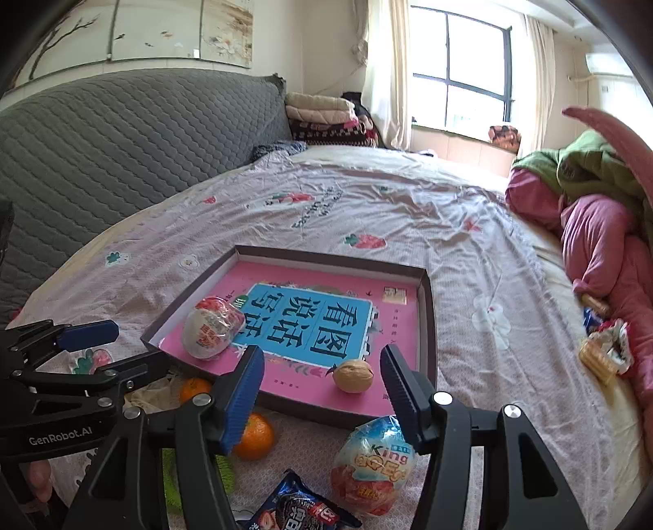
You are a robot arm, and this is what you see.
farther from lens, pixel <492, 204> or pixel <328, 334> ... pixel <492, 204>
depth reading for pixel <472, 288> ... 33.7 cm
pixel <243, 415> depth estimate ... 8.3 cm
farther one between pixel <426, 89> and pixel <166, 368> ... pixel <426, 89>
pixel <243, 415> / pixel <426, 89> distance ... 360.2 cm
pixel <358, 166>–pixel <328, 334> distance ... 81.5 cm
viewer distance to pixel <358, 166> ... 89.2 cm
